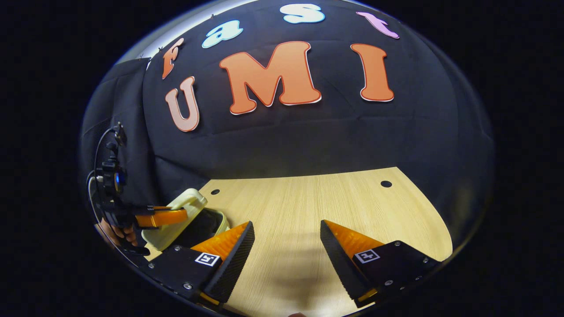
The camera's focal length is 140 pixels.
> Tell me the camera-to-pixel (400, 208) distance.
Relative to the camera, pixel (400, 208) sits at a depth of 0.355 m.
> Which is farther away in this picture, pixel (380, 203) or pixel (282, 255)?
When pixel (380, 203) and pixel (282, 255) are compared by camera distance, the farther is pixel (380, 203).
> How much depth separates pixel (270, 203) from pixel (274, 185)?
Pixel (274, 185) sits deeper in the scene than pixel (270, 203), by 0.115 m.
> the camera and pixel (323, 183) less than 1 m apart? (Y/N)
Y
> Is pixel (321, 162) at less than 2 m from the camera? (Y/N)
Y
